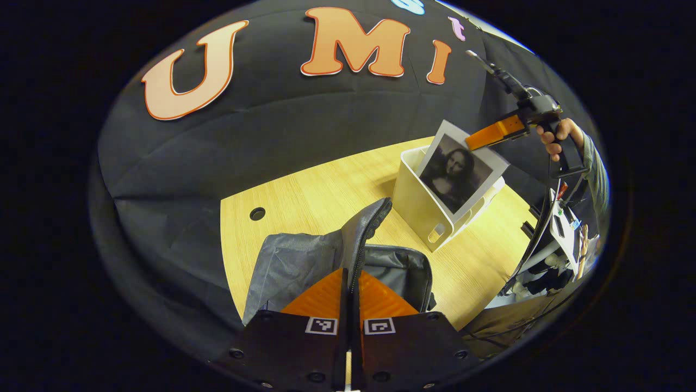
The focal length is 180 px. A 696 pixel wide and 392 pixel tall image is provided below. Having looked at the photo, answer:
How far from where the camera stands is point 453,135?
28.8cm

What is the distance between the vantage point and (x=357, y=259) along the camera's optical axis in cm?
13.2

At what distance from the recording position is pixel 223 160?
1.342ft

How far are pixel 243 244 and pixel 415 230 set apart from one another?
1.603 ft

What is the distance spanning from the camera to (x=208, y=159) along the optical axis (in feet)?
1.22

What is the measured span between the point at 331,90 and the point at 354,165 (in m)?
0.33

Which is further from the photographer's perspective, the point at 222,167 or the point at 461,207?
the point at 222,167

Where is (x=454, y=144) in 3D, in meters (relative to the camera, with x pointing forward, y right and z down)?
(0.293, 0.223, -0.129)

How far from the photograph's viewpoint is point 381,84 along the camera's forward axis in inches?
17.99

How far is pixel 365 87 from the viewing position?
1.469 ft

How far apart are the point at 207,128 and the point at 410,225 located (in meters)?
0.64

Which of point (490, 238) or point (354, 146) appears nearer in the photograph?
point (490, 238)

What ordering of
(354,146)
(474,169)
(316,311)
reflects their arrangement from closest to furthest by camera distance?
(316,311) < (474,169) < (354,146)

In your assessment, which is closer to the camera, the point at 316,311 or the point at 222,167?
the point at 316,311

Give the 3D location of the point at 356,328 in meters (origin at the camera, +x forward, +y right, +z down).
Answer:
(0.065, 0.005, 0.073)

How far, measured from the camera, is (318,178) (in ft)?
1.94

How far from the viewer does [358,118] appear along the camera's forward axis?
21.29 inches

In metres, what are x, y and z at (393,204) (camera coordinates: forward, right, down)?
(0.523, 0.144, 0.017)

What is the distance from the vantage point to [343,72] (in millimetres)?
371

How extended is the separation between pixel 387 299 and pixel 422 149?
45.9 centimetres

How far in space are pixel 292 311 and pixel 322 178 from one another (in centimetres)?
54.5

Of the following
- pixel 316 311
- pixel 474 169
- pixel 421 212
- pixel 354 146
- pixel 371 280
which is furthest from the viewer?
pixel 354 146

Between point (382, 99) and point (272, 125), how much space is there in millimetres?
389
